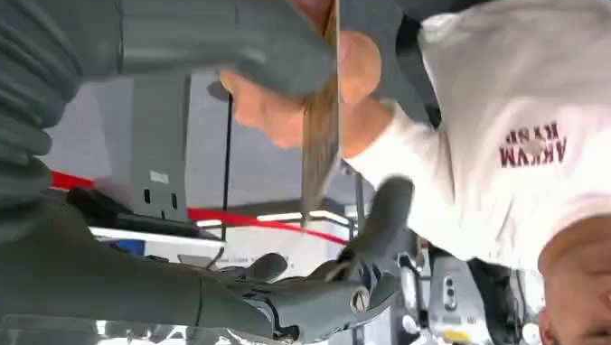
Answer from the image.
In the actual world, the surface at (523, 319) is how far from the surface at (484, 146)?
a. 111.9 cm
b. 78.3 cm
a.
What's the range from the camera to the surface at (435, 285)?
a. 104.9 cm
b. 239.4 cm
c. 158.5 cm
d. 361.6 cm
c.
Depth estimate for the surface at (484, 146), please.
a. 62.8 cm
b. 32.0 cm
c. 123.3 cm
a.
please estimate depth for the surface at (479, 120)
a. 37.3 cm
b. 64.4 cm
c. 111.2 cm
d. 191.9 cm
b.
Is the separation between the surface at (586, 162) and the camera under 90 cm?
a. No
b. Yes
b.
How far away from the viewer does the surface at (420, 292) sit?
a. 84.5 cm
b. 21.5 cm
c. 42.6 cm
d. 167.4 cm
d.
